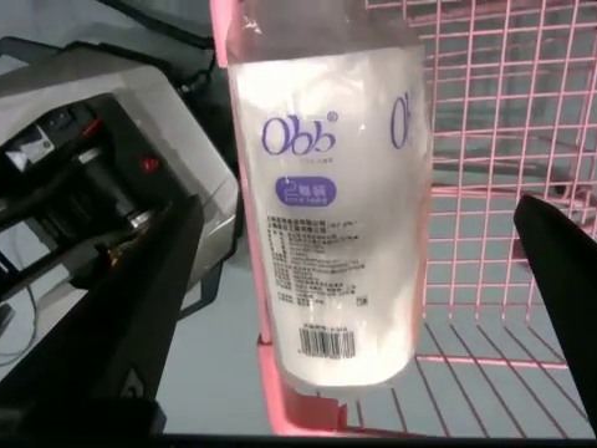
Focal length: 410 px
- farther item, the point at (228,427) vs the point at (136,70): the point at (228,427)
- farther item, the point at (111,202) vs the point at (311,368): the point at (111,202)
- farther item, the point at (202,163) vs the point at (328,189): the point at (202,163)
- the point at (37,110) depth from viewpoint: 70 centimetres
- est. distance the point at (328,189) to the point at (202,163): 59 centimetres
